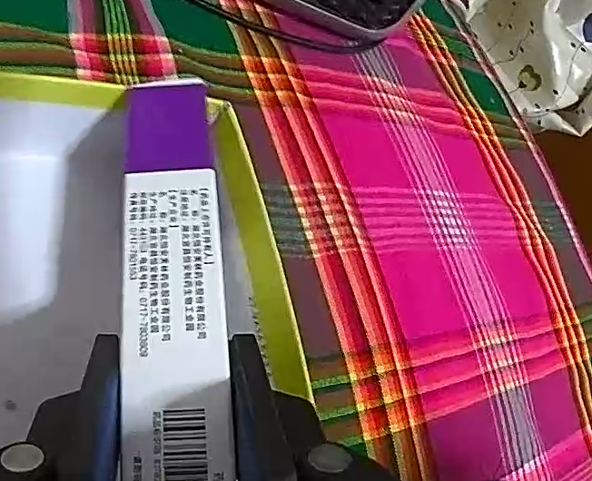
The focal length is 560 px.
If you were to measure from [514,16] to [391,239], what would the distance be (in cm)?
60.9

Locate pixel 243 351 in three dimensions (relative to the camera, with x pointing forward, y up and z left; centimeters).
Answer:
(11.1, -2.2, 1.0)

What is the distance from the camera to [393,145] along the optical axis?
258 millimetres

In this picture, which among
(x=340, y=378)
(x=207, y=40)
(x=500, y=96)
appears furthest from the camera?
(x=500, y=96)

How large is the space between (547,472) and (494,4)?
0.661 m

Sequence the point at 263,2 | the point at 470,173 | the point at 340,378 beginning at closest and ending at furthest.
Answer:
the point at 340,378, the point at 263,2, the point at 470,173

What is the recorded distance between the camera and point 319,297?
192mm

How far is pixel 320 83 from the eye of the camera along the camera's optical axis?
0.831ft

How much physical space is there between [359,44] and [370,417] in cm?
19.3

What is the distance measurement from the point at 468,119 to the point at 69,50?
228mm

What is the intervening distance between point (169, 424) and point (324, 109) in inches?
6.92

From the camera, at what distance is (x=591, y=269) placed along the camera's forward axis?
320mm

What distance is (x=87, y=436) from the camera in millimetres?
82

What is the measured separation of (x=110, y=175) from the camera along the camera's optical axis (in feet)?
0.540

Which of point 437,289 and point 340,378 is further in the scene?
point 437,289

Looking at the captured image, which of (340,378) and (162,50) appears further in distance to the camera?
(162,50)

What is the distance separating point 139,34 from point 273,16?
0.272 ft

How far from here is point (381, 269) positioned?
0.703ft

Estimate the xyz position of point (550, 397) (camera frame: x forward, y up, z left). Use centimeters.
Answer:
(24.0, -7.4, -12.5)

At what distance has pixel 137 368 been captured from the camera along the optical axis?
0.338 ft

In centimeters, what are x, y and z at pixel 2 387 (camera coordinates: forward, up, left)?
(12.0, -3.8, 7.1)

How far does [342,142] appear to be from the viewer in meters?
0.239
